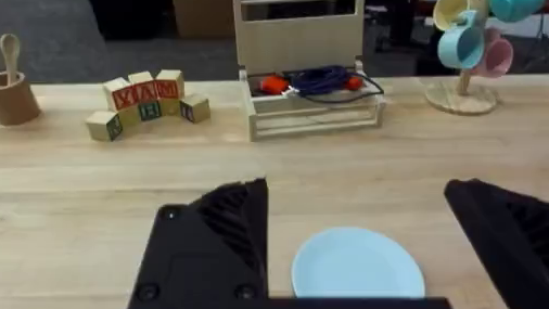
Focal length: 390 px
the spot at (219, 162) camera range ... 494 mm.
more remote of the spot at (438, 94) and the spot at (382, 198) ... The spot at (438, 94).
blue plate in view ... Yes.
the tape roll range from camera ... No tape roll in view.
